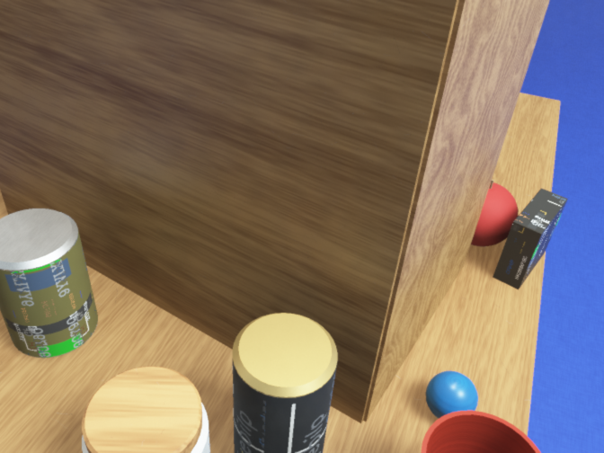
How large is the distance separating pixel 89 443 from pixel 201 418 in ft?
0.21

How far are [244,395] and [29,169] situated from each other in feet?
1.09

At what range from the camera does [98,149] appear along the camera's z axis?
46.4 centimetres

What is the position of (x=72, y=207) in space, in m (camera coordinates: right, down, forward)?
(-0.214, -0.018, 0.535)

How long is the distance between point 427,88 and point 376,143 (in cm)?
4.4

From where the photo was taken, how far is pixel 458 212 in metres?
0.46

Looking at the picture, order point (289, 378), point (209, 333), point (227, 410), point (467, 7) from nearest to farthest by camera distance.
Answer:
point (467, 7), point (289, 378), point (227, 410), point (209, 333)

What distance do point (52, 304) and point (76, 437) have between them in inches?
4.07

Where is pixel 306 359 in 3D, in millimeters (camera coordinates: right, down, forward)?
(3, 81, 356)

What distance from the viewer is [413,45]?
278 millimetres

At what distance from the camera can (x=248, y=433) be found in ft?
1.23

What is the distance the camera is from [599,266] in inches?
72.25

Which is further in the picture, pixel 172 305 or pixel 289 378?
pixel 172 305

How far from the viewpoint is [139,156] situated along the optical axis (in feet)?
1.44

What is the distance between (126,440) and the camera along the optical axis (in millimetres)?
333

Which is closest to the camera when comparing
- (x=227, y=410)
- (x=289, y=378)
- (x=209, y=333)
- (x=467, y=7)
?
(x=467, y=7)

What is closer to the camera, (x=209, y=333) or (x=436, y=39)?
(x=436, y=39)

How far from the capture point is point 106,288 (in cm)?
55.7

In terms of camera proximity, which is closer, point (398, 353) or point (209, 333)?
point (398, 353)

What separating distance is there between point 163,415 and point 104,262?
0.811ft

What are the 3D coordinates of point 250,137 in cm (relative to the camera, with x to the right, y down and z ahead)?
(-3.3, -5.6, 36.6)

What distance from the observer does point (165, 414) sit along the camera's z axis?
1.143ft

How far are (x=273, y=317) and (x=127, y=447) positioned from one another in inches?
4.60
